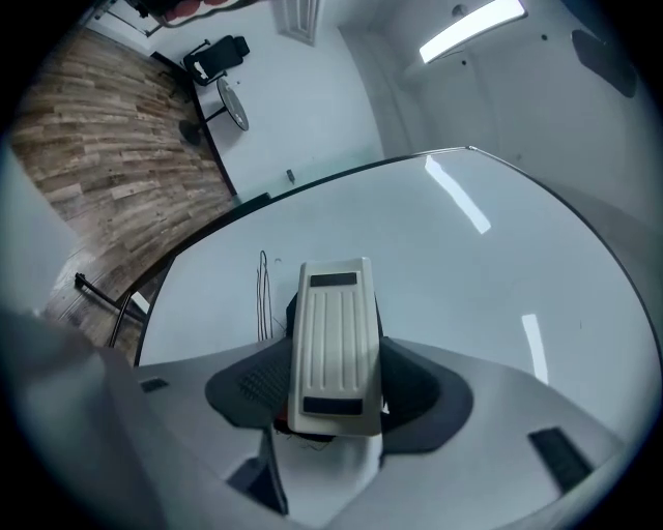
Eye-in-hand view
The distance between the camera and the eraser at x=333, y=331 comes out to 91mm.
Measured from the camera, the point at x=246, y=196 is 2173mm away.
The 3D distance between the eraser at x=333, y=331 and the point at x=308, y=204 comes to 236mm.
